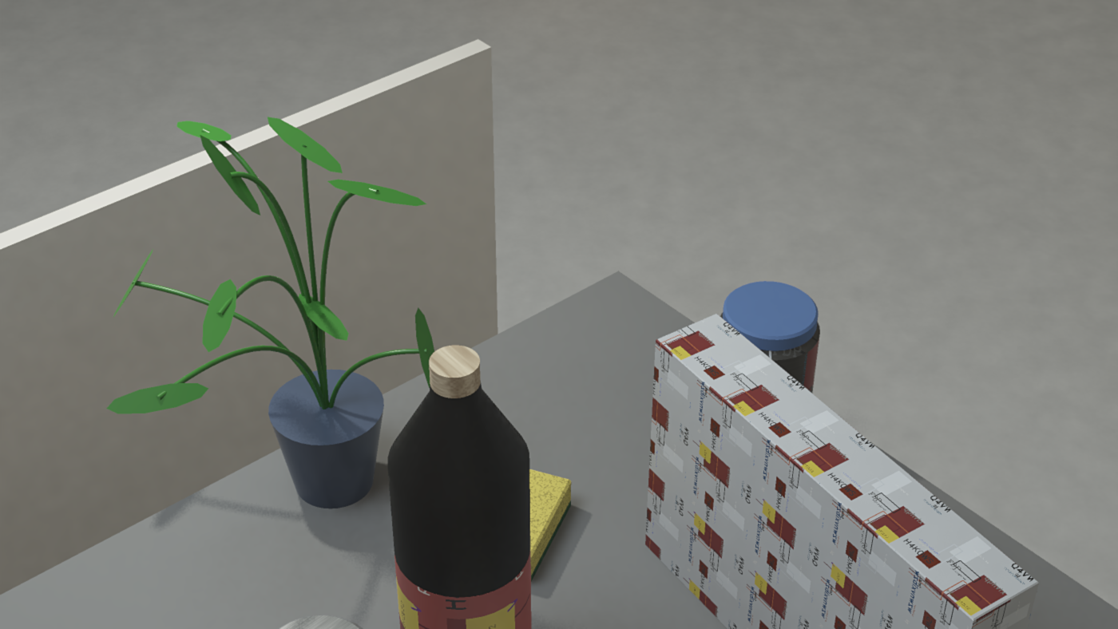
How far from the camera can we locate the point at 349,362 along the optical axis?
171.2 cm

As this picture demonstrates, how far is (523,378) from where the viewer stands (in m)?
1.48

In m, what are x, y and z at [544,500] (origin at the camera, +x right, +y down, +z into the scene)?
(-0.011, 0.143, 1.318)

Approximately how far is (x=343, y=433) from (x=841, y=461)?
0.40m

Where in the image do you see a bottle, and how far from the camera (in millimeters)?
(461, 506), 1022 millimeters

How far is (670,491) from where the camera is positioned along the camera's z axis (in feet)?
4.11

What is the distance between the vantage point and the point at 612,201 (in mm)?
2822

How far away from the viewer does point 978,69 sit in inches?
124.71

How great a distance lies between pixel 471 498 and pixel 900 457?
1418mm

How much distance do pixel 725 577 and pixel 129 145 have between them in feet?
6.51

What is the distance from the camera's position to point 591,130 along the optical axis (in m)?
2.99

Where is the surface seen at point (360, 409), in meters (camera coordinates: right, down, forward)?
(-0.154, 0.074, 1.322)

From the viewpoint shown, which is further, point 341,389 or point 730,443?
point 341,389

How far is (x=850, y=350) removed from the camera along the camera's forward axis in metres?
2.52

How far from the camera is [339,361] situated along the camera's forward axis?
1702 mm

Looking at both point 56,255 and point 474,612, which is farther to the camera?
point 56,255

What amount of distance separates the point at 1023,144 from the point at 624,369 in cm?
169.4

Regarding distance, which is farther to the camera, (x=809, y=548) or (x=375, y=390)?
(x=375, y=390)
